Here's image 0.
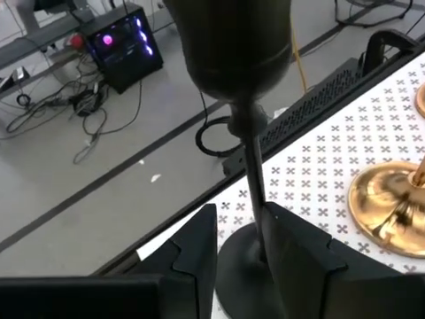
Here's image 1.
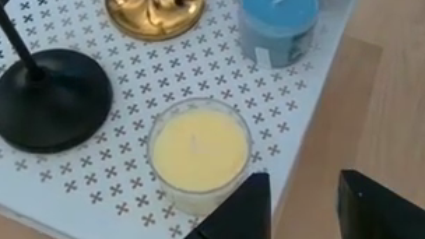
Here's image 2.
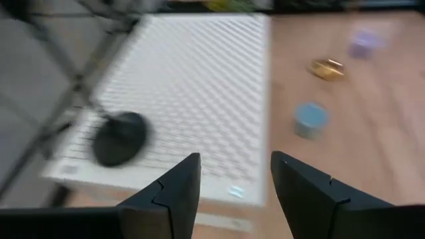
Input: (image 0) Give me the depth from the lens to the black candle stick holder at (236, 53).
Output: 0.06 meters.
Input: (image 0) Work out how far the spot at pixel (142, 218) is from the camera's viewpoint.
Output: 1.43 meters.
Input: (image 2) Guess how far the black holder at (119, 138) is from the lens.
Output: 0.22 meters.
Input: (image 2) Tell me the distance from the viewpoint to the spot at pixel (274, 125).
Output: 0.39 meters.
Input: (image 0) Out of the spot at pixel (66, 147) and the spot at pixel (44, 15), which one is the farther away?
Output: The spot at pixel (44, 15).
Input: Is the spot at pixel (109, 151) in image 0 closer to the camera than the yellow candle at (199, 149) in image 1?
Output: No.
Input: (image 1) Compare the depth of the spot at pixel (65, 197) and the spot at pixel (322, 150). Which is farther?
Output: The spot at pixel (322, 150).
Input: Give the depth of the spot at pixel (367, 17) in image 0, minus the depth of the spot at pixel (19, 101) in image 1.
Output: 1.85 meters.
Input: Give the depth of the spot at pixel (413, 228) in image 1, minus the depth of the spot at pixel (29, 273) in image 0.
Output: -1.32 meters.
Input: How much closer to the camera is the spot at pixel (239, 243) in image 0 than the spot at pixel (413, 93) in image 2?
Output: 0.24 meters.
